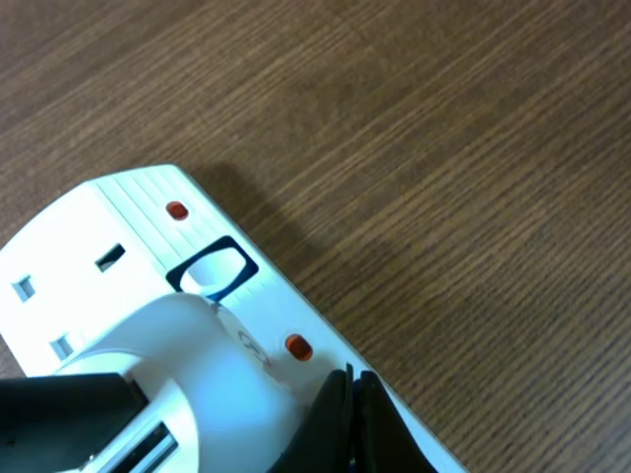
* **depth at the socket at (93, 256):** 121 mm
* **real distance the black-rimmed switch at (212, 270) to the socket at (93, 256):** 33 mm
* **further back: the black-rimmed switch at (212, 270) or the spot at (251, 172):** The spot at (251, 172)
* **range the spot at (251, 172) to the spot at (59, 342):** 75 mm
* **depth at the spot at (59, 342):** 118 mm
* **nearer of the spot at (368, 364) and the spot at (138, 42):** The spot at (368, 364)
